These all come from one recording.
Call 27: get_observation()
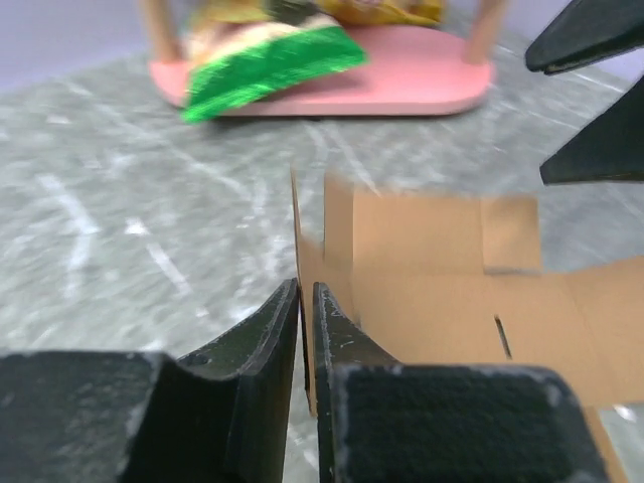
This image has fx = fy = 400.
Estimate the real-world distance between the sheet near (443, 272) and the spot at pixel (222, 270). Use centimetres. Best guess: 17 cm.
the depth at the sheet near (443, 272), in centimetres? Roughly 30 cm.
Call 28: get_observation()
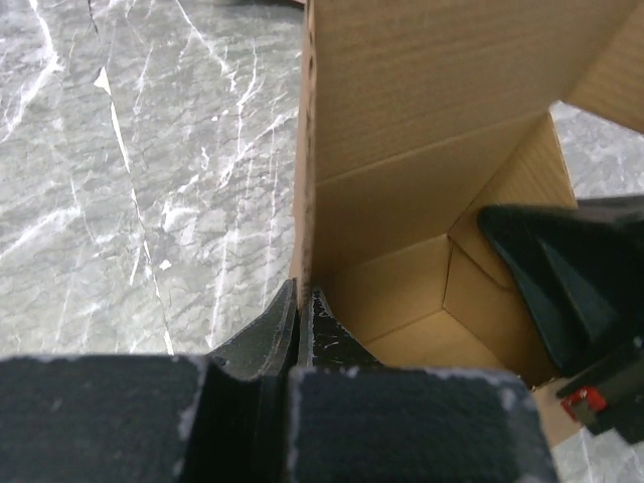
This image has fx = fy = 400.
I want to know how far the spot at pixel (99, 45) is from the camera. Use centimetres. It's about 31 cm away.
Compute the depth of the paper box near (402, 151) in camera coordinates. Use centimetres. About 14 cm.
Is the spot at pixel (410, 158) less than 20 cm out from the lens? yep
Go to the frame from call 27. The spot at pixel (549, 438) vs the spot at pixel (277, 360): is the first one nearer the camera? yep
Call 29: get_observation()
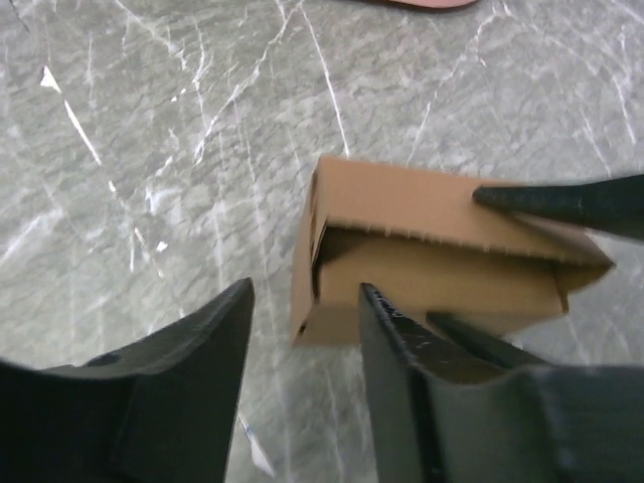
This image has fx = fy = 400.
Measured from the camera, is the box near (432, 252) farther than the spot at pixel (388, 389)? yep
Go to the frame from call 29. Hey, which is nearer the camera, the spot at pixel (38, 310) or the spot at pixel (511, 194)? Closer: the spot at pixel (511, 194)
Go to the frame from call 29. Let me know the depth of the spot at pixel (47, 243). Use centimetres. Depth: 24 cm.
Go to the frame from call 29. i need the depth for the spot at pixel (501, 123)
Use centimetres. That's 34 cm.
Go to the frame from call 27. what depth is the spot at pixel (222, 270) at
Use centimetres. 31 cm or so.
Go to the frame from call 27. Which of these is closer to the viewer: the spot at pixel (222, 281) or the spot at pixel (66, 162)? The spot at pixel (222, 281).
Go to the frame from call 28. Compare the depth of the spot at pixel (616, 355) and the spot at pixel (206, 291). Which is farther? The spot at pixel (206, 291) is farther.
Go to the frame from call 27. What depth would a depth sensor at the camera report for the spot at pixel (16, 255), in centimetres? Maybe 31 cm.
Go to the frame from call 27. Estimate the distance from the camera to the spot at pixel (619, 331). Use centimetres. 26 cm or so.
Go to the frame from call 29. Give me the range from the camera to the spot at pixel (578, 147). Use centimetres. Close to 34 cm.
